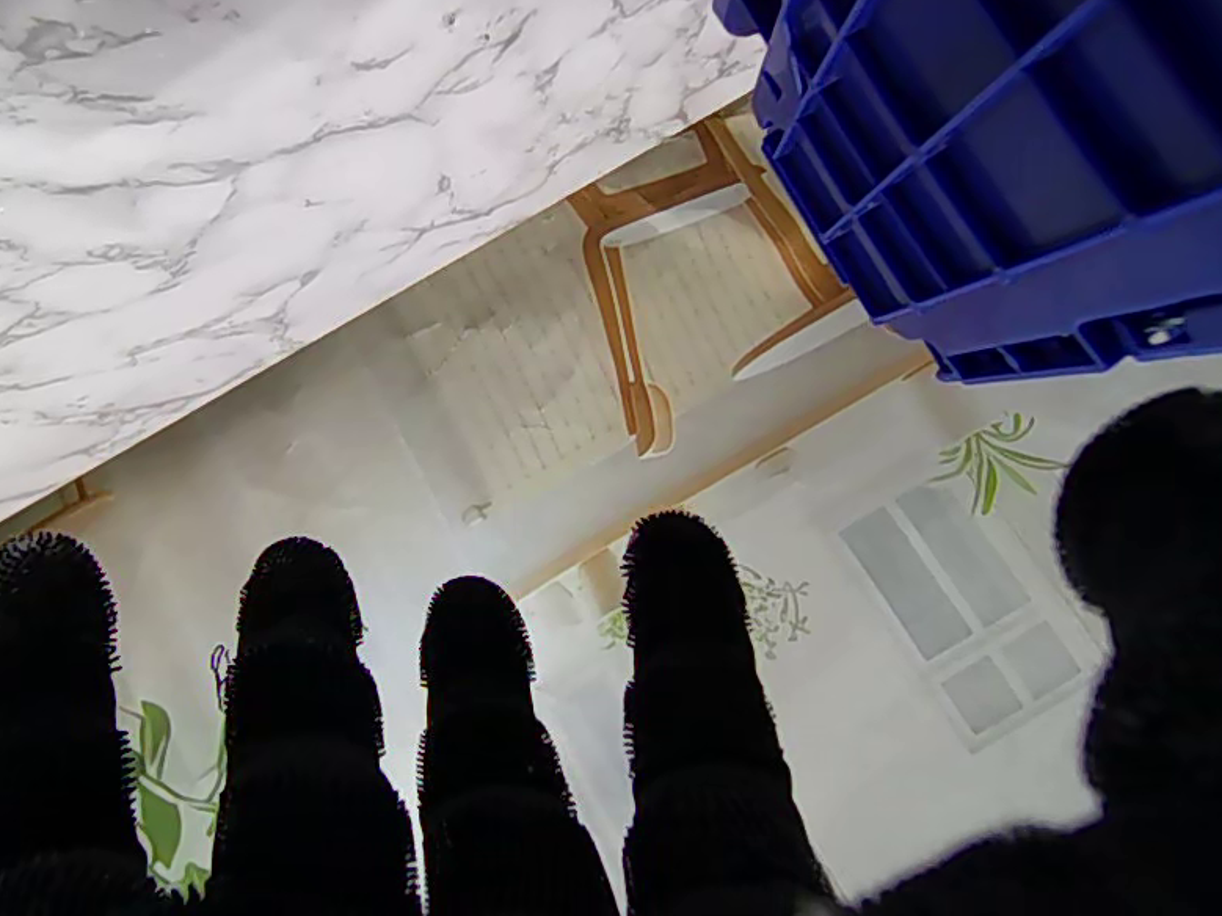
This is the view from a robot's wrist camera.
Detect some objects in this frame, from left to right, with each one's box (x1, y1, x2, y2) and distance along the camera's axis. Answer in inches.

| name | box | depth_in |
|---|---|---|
| green plant | [121, 646, 229, 894] | 18.5 |
| wooden chair | [568, 116, 855, 458] | 24.3 |
| green plant | [598, 565, 809, 660] | 22.1 |
| green plant | [930, 413, 1065, 516] | 22.9 |

